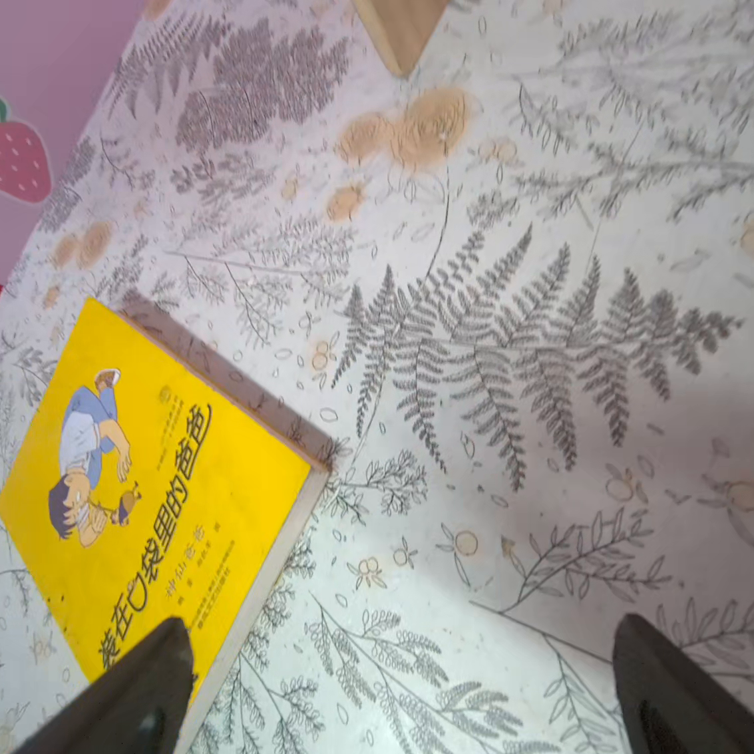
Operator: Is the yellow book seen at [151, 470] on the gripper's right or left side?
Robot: Compared with the jaws, the yellow book seen at [151, 470] is off to the left.
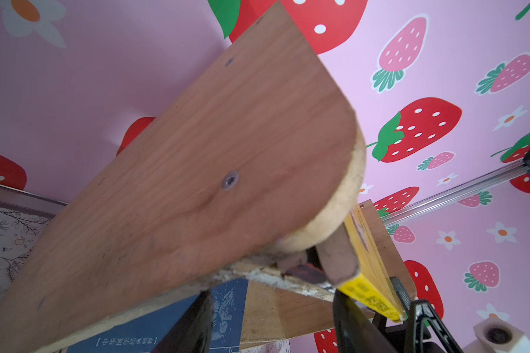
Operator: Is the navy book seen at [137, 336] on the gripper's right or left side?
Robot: Compared with the jaws, the navy book seen at [137, 336] is off to the left.
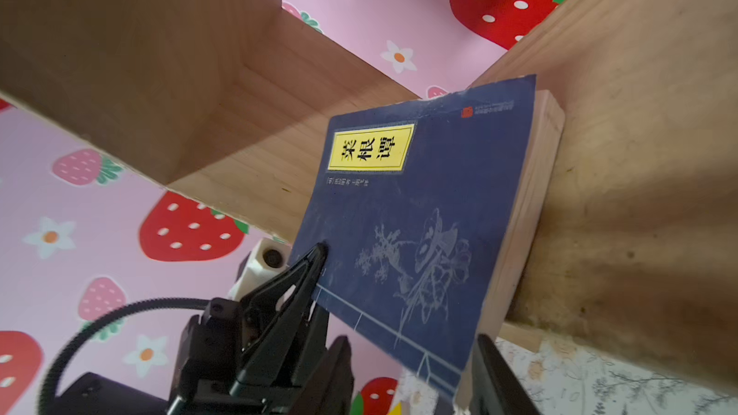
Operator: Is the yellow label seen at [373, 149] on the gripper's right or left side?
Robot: Compared with the jaws, the yellow label seen at [373, 149] is off to the left.
